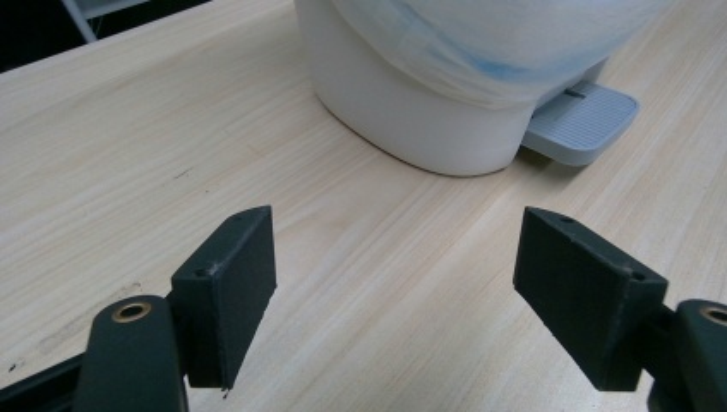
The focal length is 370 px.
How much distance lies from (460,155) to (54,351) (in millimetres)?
214

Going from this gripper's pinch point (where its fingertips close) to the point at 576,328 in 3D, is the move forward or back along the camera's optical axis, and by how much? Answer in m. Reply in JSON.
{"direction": "back", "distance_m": 0.034}

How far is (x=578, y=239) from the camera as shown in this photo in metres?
0.08

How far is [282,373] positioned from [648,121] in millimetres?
275

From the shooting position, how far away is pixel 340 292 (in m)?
0.17

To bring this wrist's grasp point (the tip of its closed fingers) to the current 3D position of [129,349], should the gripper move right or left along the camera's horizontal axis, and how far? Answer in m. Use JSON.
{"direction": "left", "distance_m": 0.045}

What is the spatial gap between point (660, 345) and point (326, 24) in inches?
7.96

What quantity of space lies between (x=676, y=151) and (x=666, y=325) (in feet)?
0.71

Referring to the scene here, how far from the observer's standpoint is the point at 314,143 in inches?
9.81

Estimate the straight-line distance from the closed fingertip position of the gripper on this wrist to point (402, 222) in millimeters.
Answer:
88

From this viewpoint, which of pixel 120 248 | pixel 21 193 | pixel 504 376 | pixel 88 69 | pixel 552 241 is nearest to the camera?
pixel 552 241

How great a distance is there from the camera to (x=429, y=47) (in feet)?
0.50

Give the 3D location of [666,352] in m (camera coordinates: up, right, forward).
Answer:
(-0.025, 0.052, 0.064)

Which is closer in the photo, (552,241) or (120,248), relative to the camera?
(552,241)

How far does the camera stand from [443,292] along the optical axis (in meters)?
0.17

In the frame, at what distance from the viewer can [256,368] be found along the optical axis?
154 millimetres

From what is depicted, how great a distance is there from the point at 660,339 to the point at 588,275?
0.02m

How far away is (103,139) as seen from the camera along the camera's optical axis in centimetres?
26.3

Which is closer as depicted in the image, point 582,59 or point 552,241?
point 552,241

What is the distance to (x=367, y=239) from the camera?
194 mm

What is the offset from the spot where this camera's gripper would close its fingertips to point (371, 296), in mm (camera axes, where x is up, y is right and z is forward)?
(-34, -6, 60)

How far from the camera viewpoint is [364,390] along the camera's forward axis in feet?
0.48

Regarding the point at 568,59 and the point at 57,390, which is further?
the point at 568,59

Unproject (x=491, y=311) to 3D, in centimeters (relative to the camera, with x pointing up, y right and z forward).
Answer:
(-4.7, 5.7, 16.6)

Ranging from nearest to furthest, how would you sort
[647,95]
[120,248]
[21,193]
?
[120,248] < [21,193] < [647,95]

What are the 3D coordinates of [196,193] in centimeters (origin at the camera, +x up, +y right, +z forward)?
(0.8, -10.1, 22.3)

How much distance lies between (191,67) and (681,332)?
36.6 cm
